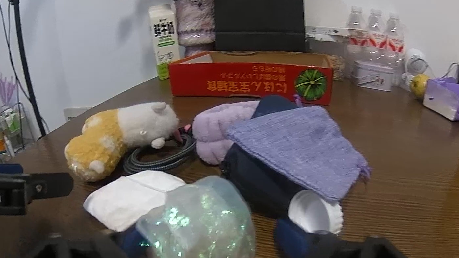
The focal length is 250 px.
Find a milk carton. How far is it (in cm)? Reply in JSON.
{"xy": [163, 20], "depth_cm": 60.4}
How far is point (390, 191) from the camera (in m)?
0.193
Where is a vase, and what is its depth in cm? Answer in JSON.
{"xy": [195, 23], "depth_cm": 60.9}
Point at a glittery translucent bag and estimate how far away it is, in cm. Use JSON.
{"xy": [201, 235], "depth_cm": 10.7}
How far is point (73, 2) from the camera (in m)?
0.811
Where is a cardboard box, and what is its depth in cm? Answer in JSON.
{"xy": [214, 73], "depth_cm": 44.4}
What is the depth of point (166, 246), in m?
0.105
